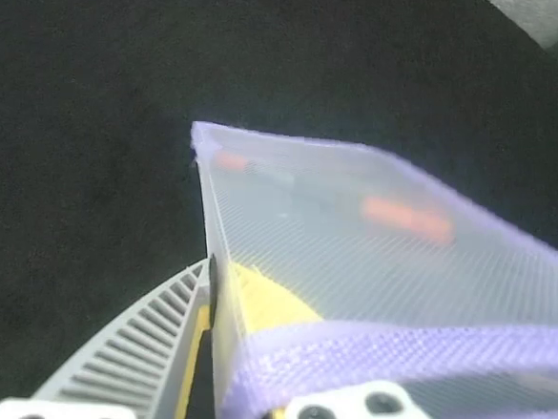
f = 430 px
Q: For my depth test, please say which of point (x=155, y=381) and point (x=453, y=116) is the farther object.
a. point (x=155, y=381)
b. point (x=453, y=116)
A: b
Q: Say whether point (x=525, y=58) is located less than 66 centimetres from the camera that shot this.
a. No
b. Yes
A: b
Q: At what distance from the camera does point (x=69, y=305) appear?
a. 40.0 centimetres
b. 23.1 centimetres
c. 13.3 centimetres
d. 7.7 centimetres
A: b
Q: camera to point (x=340, y=51) distance pls
a. 28.4 centimetres
b. 61.8 centimetres
A: a
Q: Let me know the depth of point (x=127, y=39).
a. 9.9 centimetres
b. 41.9 centimetres
c. 16.0 centimetres
d. 25.9 centimetres
A: d
Q: What's the camera's distance to point (x=327, y=101)?
a. 12.8 centimetres
b. 60.0 centimetres
c. 129.8 centimetres
d. 27.8 centimetres
A: d
Q: Between point (x=340, y=51) and point (x=69, y=305), what's the distance?
a. 57.0 centimetres
b. 22.4 centimetres
c. 90.8 centimetres
d. 35.7 centimetres
A: b
Q: how far between point (x=453, y=116) and point (x=127, y=39)
a. 12.3 centimetres
b. 7.1 centimetres
c. 4.1 centimetres
d. 21.4 centimetres
A: d
